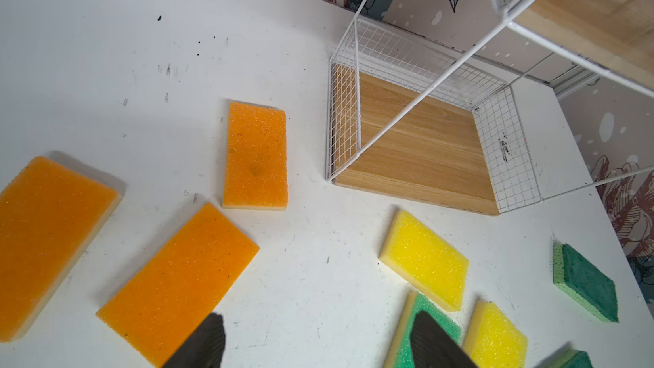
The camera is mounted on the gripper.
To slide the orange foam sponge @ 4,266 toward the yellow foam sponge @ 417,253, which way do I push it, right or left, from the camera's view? right
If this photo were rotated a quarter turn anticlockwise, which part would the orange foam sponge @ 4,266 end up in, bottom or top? bottom
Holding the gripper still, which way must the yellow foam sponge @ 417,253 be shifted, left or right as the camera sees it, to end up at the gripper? left
